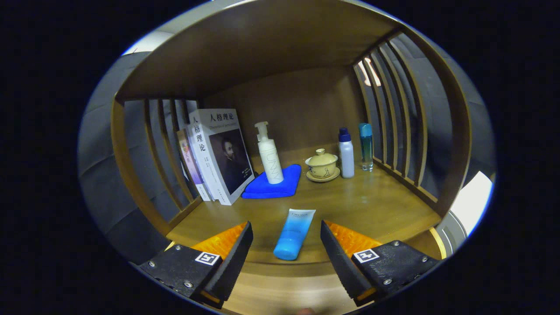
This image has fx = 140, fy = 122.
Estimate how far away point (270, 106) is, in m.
0.406
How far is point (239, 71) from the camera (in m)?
0.282
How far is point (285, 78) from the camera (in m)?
0.369
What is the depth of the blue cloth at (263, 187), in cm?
36.0
